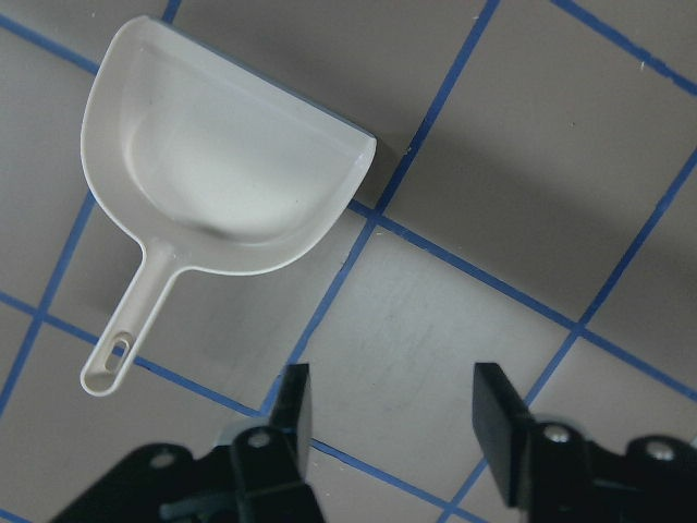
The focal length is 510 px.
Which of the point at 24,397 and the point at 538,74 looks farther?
the point at 24,397

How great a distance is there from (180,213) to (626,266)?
43.3 cm

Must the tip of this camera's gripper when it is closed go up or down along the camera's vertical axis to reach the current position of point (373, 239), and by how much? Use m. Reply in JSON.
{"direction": "up", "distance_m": 0.059}

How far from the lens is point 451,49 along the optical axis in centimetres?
44.7

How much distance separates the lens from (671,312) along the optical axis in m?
0.512

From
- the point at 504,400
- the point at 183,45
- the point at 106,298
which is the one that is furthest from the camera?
the point at 106,298

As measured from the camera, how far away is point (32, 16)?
43.2 centimetres

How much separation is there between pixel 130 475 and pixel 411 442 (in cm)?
47.9

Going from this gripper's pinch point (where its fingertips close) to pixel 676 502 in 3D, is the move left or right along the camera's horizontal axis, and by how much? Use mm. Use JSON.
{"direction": "right", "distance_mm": 46}

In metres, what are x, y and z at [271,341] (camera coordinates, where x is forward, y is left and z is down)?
(0.507, 0.085, 0.081)

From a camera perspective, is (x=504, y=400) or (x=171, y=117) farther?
(x=171, y=117)

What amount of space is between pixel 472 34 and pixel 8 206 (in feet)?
1.474

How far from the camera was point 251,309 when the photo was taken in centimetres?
49.9

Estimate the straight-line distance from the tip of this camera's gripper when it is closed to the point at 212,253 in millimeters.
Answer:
332

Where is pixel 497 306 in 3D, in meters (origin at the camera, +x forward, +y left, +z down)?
(0.505, -0.138, 0.046)

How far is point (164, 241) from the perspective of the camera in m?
0.462

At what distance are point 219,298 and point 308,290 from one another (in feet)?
0.286

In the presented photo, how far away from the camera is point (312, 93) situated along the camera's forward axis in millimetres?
451

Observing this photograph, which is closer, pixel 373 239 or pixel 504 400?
pixel 504 400

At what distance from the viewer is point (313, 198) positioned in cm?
47.0

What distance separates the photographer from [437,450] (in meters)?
0.541

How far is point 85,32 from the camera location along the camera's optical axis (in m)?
0.436

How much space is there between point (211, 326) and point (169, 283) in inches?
3.64

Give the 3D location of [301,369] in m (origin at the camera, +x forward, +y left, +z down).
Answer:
(0.144, 0.016, 0.031)

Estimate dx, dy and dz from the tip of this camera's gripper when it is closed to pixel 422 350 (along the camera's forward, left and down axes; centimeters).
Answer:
(35.4, -5.3, 5.2)

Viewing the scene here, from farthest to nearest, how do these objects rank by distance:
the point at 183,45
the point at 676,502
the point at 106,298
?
the point at 106,298 > the point at 183,45 > the point at 676,502

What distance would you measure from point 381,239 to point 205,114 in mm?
195
